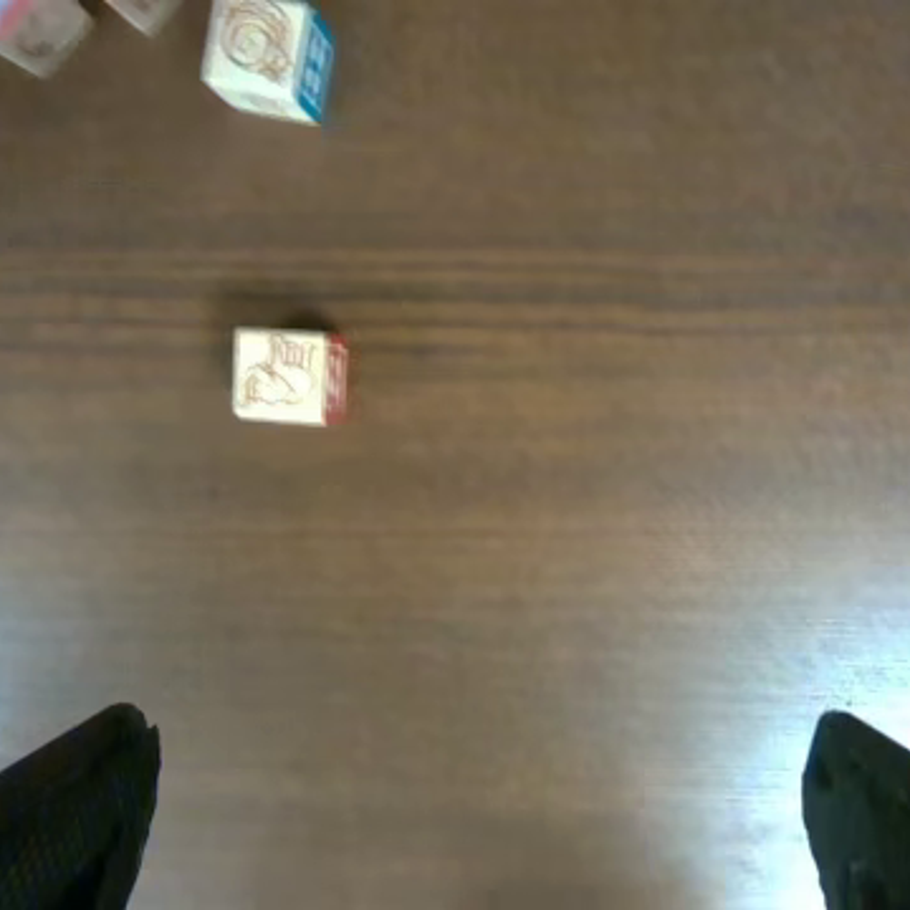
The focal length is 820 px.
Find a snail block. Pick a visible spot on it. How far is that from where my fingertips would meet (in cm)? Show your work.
Where the fingertips would meet: pixel (473, 753), depth ≈ 9.5 cm
Snail block: pixel (271, 51), depth ≈ 26.2 cm
Ahead = object depth - fingertip depth = 26.2 - 9.5 = 16.7 cm
Right of the fingertips ≈ -6.5 cm
Down from the fingertips ≈ -16.3 cm
Distance = sqrt(ahead^2 + right^2 + down^2) = sqrt(16.7^2 + (-6.5)^2 + (-16.3)^2) = 24.2 cm
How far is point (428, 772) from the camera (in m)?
0.32
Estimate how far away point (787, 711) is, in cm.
30.5
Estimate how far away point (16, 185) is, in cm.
30.4
